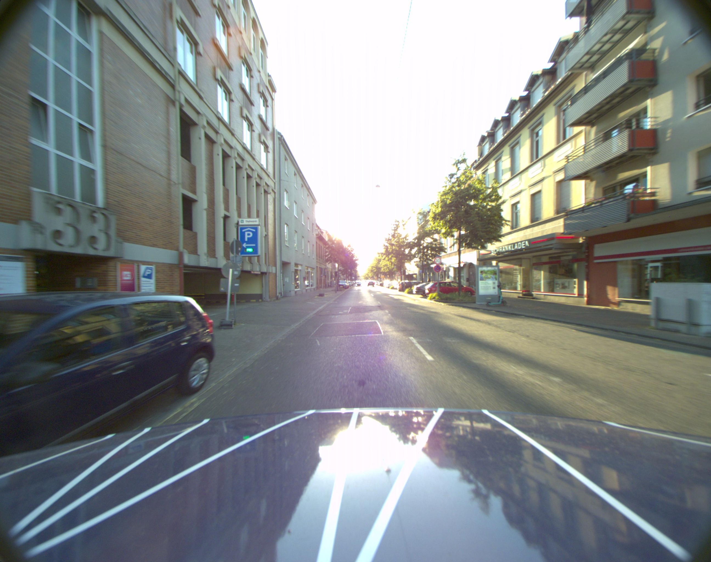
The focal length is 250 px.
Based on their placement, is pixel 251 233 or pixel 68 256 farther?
pixel 251 233

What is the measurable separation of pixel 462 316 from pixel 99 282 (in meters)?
12.6

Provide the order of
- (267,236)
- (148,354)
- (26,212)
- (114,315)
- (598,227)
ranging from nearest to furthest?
(114,315), (148,354), (26,212), (598,227), (267,236)

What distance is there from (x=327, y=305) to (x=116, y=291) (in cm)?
1241

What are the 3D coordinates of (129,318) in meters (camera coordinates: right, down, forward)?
(-2.56, 0.39, 2.81)

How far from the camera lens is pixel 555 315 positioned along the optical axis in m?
11.0

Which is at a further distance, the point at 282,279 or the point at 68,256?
the point at 282,279

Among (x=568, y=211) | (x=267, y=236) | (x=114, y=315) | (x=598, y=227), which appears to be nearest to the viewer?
(x=114, y=315)

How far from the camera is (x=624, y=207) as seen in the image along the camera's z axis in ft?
33.6

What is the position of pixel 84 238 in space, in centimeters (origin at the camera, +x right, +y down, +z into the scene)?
(-630, -105, 577)

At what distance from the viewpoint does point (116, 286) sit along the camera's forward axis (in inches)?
265

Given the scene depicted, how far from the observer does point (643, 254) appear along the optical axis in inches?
421

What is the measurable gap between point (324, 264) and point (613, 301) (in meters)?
38.6

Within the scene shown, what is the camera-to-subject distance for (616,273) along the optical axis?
11989mm

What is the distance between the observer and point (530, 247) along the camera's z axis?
16.0 metres

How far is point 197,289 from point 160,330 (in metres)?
18.5

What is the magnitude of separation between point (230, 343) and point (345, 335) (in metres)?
3.30

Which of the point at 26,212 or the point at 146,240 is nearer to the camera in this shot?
the point at 26,212

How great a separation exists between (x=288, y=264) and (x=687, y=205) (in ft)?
77.4

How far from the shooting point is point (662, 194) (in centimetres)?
1000

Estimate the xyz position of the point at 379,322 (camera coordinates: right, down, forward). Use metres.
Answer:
(0.88, 1.53, 9.84)

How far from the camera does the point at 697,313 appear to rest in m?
6.47

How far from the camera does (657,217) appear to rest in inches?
366
